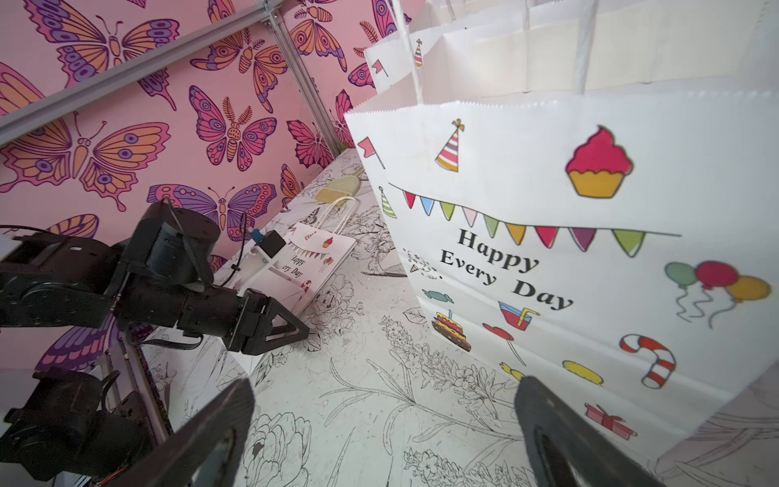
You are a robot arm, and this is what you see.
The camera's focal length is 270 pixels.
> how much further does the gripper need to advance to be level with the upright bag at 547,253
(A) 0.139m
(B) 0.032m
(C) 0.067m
C
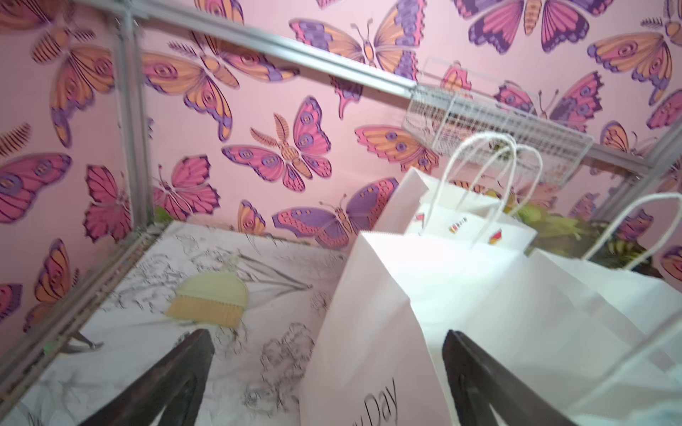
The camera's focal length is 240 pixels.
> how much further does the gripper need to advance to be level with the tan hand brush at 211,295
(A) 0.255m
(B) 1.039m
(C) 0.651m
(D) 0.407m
A
